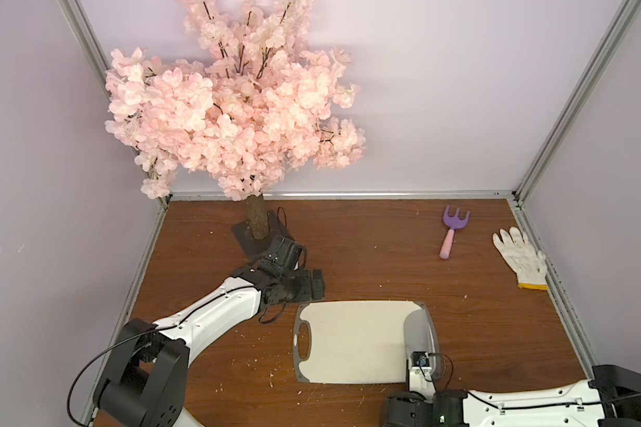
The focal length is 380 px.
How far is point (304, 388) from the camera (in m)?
0.849
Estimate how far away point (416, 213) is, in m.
1.193
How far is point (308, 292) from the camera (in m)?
0.805
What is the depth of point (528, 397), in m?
0.509
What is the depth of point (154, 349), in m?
0.491
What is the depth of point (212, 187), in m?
0.855
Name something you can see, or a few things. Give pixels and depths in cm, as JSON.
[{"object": "white grey-rimmed cutting board", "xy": [355, 343], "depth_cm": 91.8}, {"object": "white work glove", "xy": [529, 265], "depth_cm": 105.3}, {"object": "purple pink garden fork", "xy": [456, 222], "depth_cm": 115.1}, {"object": "dark metal tree base plate", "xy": [254, 248], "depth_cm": 110.6}, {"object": "pink artificial blossom tree", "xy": [239, 112], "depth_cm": 73.6}]
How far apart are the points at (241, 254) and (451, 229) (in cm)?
62.9
